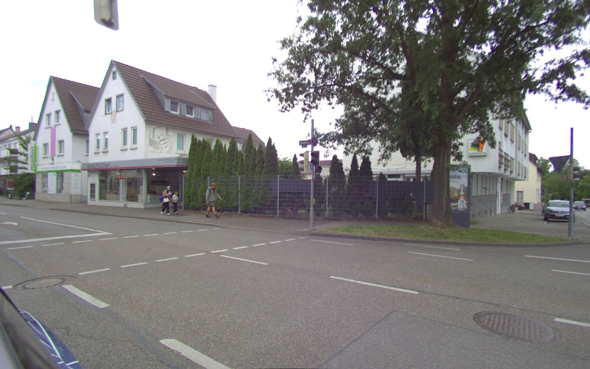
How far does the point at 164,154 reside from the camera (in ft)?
77.1

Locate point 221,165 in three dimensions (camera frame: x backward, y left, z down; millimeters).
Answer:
(-17677, 4005, -988)

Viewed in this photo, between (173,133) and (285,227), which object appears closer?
(285,227)

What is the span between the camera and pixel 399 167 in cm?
2364

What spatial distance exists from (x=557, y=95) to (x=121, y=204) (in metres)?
26.4

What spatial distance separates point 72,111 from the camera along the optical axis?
30.9 m

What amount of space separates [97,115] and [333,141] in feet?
74.1

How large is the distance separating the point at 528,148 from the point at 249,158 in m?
41.3

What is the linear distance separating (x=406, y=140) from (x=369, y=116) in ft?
6.48

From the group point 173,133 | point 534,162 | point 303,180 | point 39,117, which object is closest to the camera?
point 303,180

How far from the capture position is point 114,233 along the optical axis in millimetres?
10985

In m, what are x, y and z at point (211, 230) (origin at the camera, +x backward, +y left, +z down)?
(-12.43, 3.18, 1.84)

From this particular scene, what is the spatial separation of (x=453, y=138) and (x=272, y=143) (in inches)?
347

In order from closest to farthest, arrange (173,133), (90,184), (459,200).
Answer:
(459,200)
(173,133)
(90,184)

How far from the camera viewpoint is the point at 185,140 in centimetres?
2506

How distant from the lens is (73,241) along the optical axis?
30.2 feet

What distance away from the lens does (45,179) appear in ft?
112

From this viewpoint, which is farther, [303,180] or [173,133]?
[173,133]

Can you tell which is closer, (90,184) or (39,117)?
(90,184)

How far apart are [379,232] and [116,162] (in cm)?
2085

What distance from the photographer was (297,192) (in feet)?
51.9

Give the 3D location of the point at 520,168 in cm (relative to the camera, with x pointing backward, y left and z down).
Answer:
(-3389, -2543, -155)

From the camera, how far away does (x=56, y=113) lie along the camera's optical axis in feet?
105
